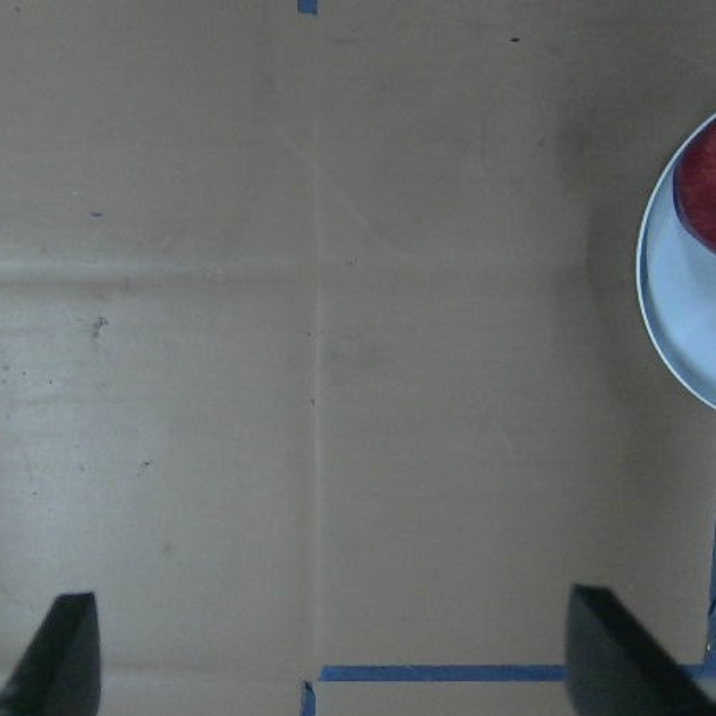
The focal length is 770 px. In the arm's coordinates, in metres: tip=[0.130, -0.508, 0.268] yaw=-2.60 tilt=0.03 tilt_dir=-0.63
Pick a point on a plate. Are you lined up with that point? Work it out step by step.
Plate: pixel (692, 290)
Spot straight below the gripper: (302, 399)
Gap right in the picture ≈ 0.208 m
Gap up in the picture ≈ 0.056 m
Picture right, in the arm's axes = (cos(yaw), sin(yaw)) = (cos(-2.60), sin(-2.60)) = (-0.857, -0.516)
Picture up, in the arm's axes = (-sin(yaw), cos(yaw)) = (0.516, -0.857)
Move = gap right × picture right + gap up × picture up = 0.208 × (-0.857, -0.516) + 0.056 × (0.516, -0.857) = (-0.149, -0.155) m
Target = tip + move = (0.130, -0.508) + (-0.149, -0.155) = (-0.019, -0.663) m
Distance to move = √((-0.149)² + (-0.155)²) = 0.215 m
Lined up (within 0.02 m)? 0.215 ≥ 0.02, so no
